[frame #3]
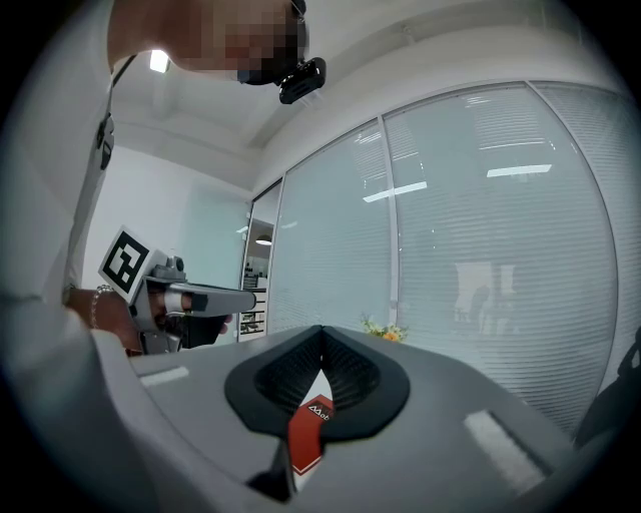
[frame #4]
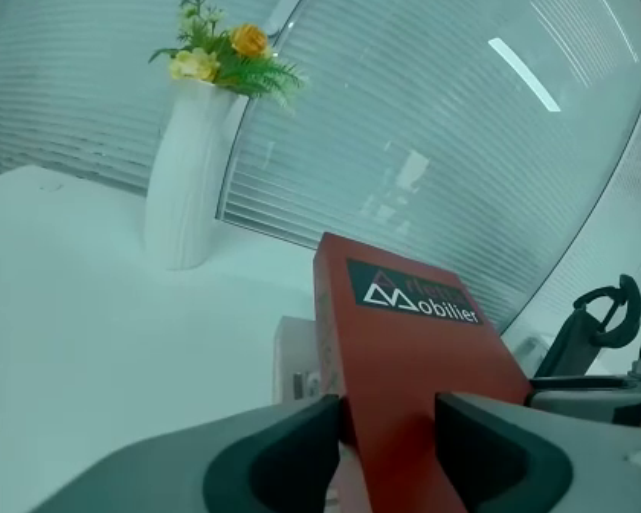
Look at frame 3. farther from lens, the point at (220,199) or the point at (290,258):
point at (220,199)
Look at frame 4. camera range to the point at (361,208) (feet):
1.7
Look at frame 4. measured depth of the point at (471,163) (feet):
1.5
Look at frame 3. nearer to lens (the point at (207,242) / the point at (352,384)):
point at (352,384)
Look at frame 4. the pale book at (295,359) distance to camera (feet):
0.7
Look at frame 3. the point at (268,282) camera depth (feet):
4.3
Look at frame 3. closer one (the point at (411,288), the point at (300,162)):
point at (411,288)
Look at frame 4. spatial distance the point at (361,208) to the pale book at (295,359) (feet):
1.3
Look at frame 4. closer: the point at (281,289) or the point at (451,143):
point at (281,289)
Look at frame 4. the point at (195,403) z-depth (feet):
0.6
